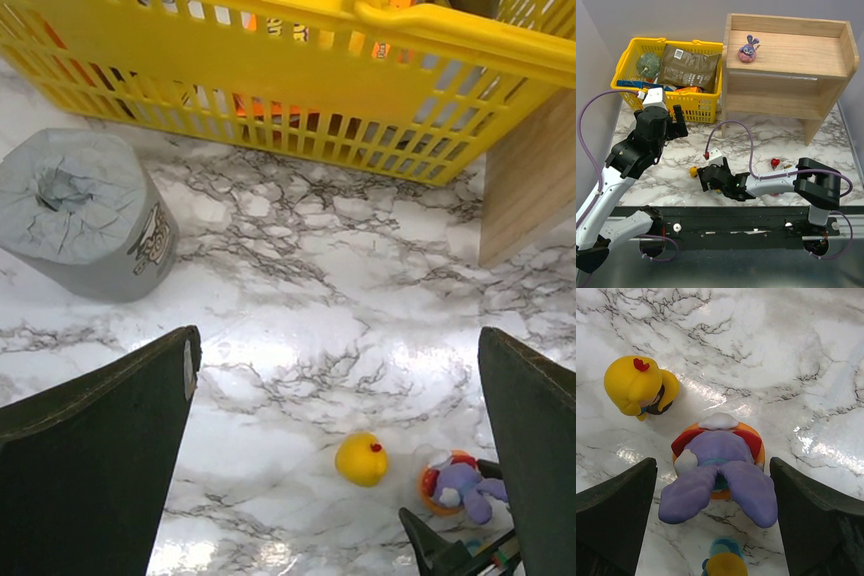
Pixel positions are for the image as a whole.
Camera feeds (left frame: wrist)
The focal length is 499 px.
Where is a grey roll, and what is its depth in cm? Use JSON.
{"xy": [77, 215], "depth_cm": 33.2}
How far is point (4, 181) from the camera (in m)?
0.333
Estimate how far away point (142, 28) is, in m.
0.312
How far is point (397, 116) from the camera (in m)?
0.372
